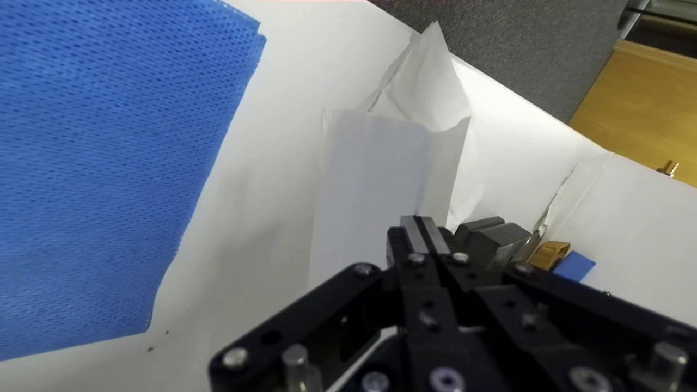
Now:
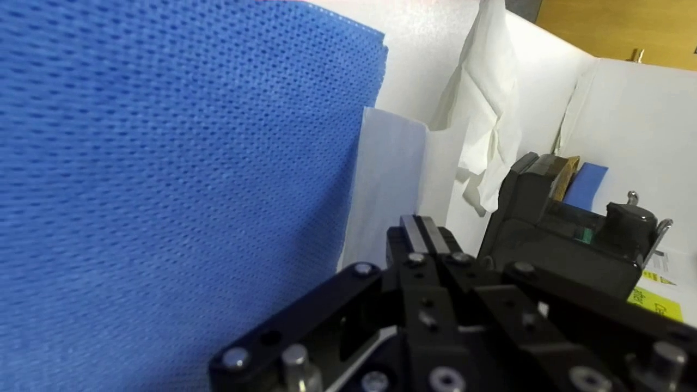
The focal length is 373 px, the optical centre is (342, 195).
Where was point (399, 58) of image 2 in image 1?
[284, 53]
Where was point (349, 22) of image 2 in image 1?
out of view
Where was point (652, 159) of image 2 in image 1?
[641, 267]
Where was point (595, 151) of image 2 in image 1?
[586, 243]
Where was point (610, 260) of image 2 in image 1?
hidden
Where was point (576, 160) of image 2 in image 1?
[564, 246]
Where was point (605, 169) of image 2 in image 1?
[593, 263]
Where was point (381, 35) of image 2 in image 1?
[255, 21]
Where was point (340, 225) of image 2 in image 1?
[186, 195]
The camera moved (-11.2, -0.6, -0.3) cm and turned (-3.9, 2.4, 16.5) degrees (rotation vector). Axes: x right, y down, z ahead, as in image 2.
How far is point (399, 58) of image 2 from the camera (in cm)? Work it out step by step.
Match in image 1: (284, 53)
Lens distortion: small
With the camera's turn undone = (284, 53) rotated by (3.9, -2.4, -16.5) degrees = (223, 48)
Shift in x = 223 − 399 = -176 px
Pixels from centre = 223 − 342 = -119 px
Depth = (focal length × move right − pixels from centre × move ahead) ÷ shift = (373 × (-11.2) − (-119) × (-0.3)) ÷ (-176) = (-4177.6 − 35.7) ÷ (-176) = -4213.3 ÷ (-176) = 23.9 cm
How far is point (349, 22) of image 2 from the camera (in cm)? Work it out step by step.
Match in image 1: out of view, so can't triangulate
Depth ≈ 18.4 cm
